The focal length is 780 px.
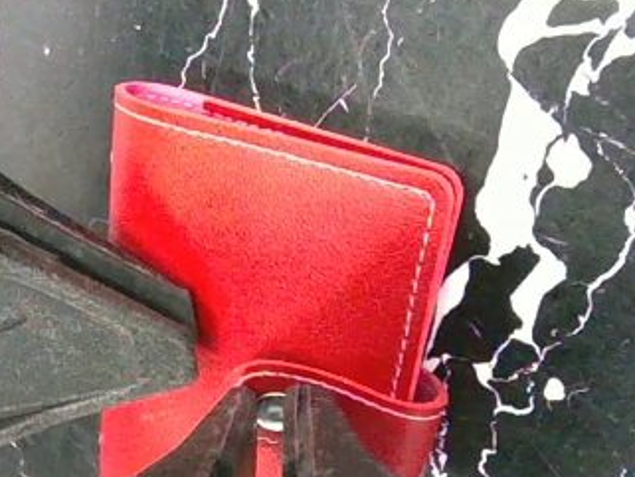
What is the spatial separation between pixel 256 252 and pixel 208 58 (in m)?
0.043

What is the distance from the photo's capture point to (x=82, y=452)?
0.220 meters

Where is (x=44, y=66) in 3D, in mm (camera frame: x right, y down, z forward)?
(-64, -40, 186)

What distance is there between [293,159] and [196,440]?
5.7 cm

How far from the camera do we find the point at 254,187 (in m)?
0.148

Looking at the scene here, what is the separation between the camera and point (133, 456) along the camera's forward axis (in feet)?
0.575

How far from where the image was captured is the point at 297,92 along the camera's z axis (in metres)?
0.157

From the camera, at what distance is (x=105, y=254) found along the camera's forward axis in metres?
0.153

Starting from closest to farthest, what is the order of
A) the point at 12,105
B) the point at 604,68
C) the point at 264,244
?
1. the point at 604,68
2. the point at 264,244
3. the point at 12,105

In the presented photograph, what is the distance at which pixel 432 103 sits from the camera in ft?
0.474

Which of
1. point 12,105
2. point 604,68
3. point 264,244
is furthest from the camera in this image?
point 12,105

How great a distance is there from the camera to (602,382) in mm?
142

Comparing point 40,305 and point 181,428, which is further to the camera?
point 181,428

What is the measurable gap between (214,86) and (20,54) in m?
0.056

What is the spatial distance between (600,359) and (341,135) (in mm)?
64

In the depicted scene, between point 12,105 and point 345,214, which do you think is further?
point 12,105

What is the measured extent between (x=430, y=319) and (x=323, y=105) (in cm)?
4.6

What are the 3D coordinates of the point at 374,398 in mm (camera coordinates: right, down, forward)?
(11, 30, 145)

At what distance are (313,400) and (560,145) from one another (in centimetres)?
6.1

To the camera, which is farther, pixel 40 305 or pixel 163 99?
pixel 163 99

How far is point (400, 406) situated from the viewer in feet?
0.473

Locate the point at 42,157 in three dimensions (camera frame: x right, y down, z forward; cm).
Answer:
(-6.8, -2.0, 19.4)

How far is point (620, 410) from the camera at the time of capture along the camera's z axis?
0.465 feet
